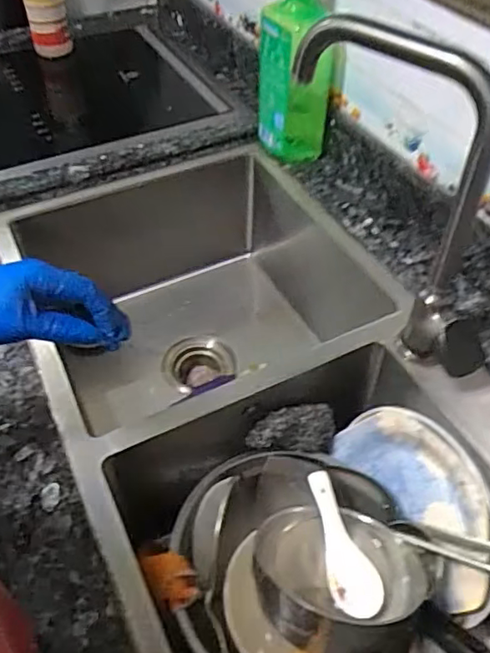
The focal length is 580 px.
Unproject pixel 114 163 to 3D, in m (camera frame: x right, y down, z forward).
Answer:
(-0.188, -0.236, 0.825)

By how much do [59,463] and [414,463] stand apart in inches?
13.87

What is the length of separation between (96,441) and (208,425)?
4.52 inches

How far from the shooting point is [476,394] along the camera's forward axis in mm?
593

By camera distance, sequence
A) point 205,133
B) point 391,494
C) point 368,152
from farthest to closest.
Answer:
point 205,133 → point 368,152 → point 391,494

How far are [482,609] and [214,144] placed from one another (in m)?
0.68

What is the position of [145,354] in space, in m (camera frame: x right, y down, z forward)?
(-0.151, 0.042, 0.882)

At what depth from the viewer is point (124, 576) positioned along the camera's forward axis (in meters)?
0.47

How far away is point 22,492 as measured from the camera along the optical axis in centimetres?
51.7

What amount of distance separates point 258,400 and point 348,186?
365 mm

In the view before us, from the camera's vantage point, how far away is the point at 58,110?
1114 millimetres

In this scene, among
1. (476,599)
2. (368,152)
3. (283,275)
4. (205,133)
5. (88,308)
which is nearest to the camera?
(88,308)

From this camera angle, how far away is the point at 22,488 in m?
0.52

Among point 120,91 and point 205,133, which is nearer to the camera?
point 205,133

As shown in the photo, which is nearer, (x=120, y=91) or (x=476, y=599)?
(x=476, y=599)

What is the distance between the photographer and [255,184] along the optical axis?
917 millimetres

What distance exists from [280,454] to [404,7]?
544 millimetres

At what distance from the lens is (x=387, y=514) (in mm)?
613

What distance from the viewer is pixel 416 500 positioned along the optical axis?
23.63 inches

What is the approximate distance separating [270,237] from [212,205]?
0.13 metres

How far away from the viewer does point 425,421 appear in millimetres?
577

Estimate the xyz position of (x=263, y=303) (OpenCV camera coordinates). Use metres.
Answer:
(0.030, -0.038, 0.937)

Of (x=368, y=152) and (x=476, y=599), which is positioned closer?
(x=476, y=599)
